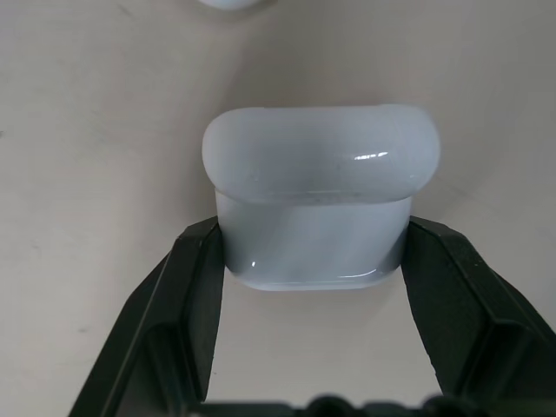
* **point-to-point distance the white case at pixel (316, 195)–pixel (109, 201) (centimeters):** 6.2
* **range to pixel (203, 40) (centimeters):** 8.4
* **more remote of pixel (109, 201) and the white case at pixel (316, 195):** pixel (109, 201)
* **pixel (230, 82) distance to camera (centimeters):** 8.8
* **lens-to-pixel (400, 150) distance (centimeters):** 7.1
* **pixel (246, 200) observed depth (centimeters):** 7.6
